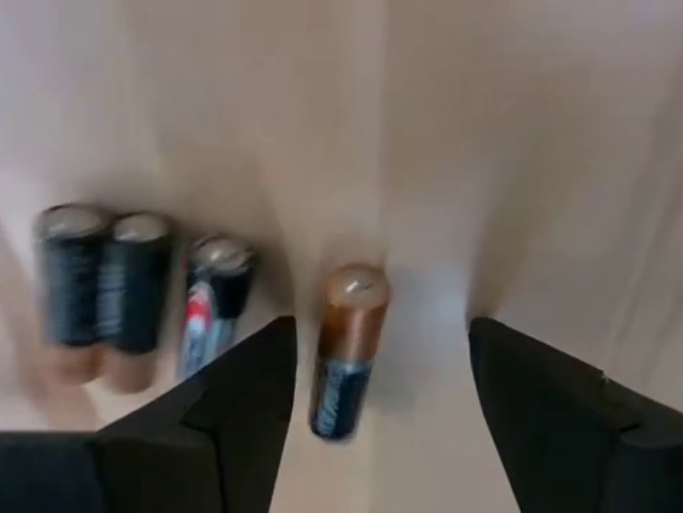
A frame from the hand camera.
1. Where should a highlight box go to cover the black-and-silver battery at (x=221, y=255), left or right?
Left.
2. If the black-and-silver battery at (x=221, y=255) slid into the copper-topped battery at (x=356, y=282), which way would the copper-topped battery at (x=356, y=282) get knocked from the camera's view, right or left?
Right.
